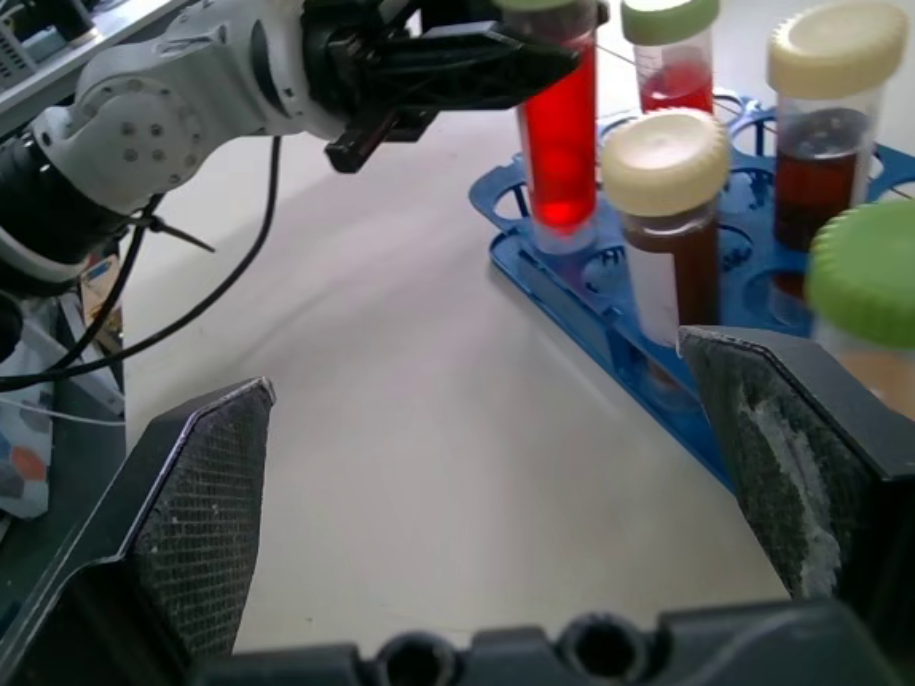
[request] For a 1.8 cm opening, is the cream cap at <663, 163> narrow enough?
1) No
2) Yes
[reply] 1
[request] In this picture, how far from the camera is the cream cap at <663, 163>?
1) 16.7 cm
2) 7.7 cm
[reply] 1
